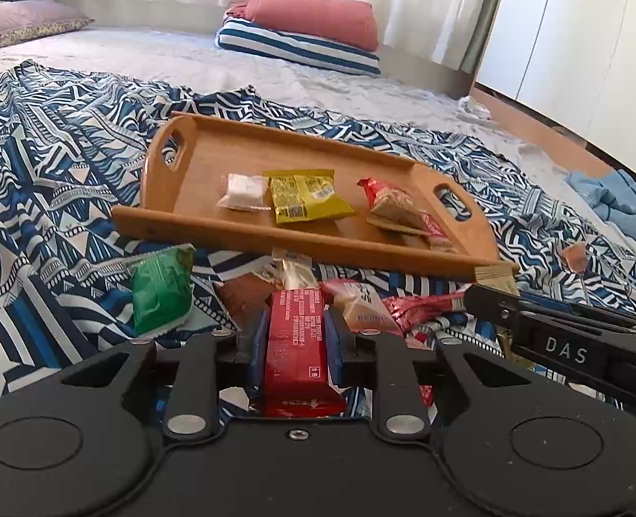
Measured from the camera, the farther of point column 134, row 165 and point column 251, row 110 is point column 251, row 110.
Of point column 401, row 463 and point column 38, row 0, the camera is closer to point column 401, row 463.
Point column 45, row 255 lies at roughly 8 inches from the camera.
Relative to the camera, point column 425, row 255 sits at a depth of 12 inches.
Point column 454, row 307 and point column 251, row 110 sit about 17 inches from each other.
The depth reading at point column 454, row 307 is 11 inches.
